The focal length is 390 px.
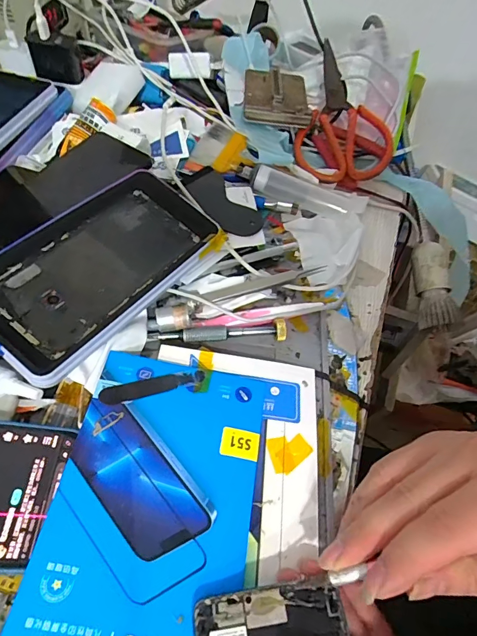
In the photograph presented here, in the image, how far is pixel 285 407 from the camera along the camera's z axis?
280mm

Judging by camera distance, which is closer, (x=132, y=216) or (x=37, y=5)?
(x=132, y=216)

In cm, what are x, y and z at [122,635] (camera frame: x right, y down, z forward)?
(-5.8, 15.9, 19.7)

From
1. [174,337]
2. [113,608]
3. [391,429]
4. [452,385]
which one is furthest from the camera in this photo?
[391,429]

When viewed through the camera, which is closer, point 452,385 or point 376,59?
point 376,59

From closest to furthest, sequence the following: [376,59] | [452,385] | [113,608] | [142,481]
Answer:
[113,608] → [142,481] → [376,59] → [452,385]

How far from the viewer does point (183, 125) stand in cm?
44.0

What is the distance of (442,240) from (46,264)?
43.3cm

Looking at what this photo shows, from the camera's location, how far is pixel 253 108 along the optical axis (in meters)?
0.459

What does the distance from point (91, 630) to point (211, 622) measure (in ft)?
0.196

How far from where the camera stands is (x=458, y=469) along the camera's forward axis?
201mm

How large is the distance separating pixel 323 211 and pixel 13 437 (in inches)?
13.26

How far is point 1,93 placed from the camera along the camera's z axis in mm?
432

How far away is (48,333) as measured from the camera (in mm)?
268

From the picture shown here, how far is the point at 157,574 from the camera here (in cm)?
21.2

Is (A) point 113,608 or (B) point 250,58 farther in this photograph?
(B) point 250,58

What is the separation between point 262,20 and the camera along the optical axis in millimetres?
579

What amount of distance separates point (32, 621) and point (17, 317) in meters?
0.175

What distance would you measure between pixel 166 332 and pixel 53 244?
10.9 centimetres

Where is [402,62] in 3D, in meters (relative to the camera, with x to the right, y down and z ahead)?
(0.208, -0.324, 0.497)

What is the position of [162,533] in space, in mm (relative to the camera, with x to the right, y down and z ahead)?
(-44, 123, 224)

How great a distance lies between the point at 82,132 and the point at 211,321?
0.831 ft

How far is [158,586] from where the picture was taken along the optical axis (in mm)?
209
